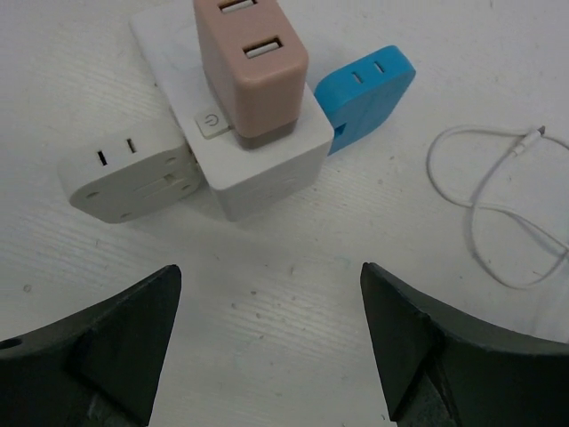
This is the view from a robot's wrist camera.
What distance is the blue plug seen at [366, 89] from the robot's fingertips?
roughly 94 millimetres
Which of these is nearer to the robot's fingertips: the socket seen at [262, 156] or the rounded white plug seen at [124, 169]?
the socket
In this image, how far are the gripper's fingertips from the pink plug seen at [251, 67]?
roughly 82 millimetres
